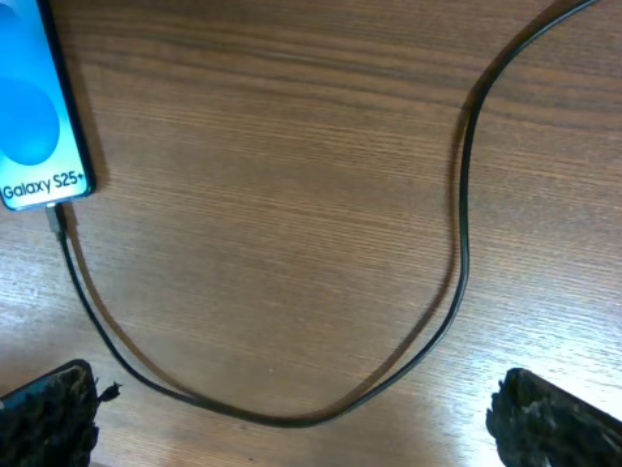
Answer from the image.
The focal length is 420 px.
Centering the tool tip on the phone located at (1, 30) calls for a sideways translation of 196 mm to the left.
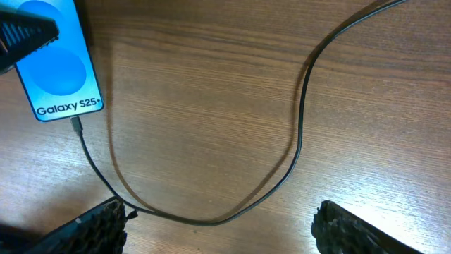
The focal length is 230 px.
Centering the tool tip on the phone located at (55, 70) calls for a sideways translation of 201 mm to the left.
